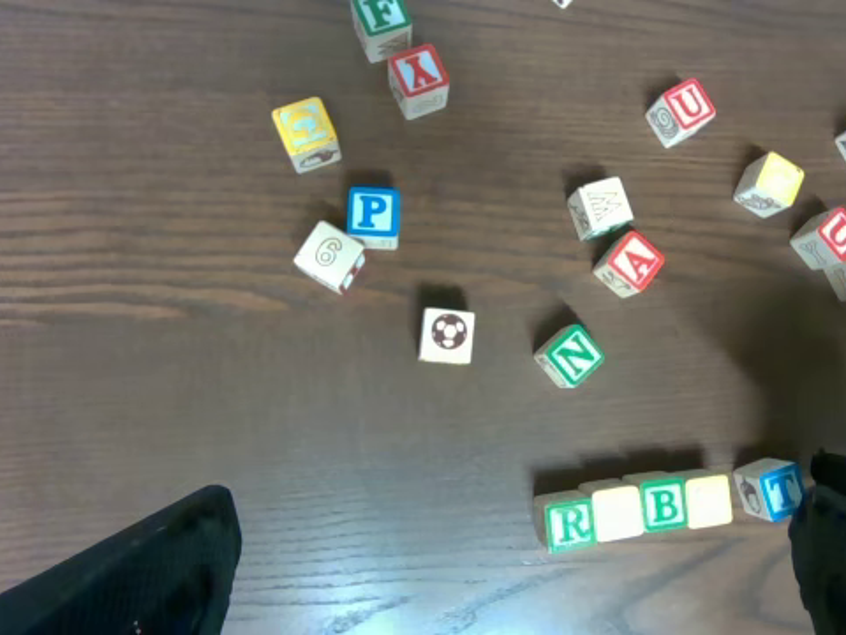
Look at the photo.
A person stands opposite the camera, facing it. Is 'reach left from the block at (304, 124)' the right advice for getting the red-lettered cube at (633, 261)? Yes
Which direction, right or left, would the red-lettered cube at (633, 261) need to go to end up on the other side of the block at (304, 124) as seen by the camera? Left
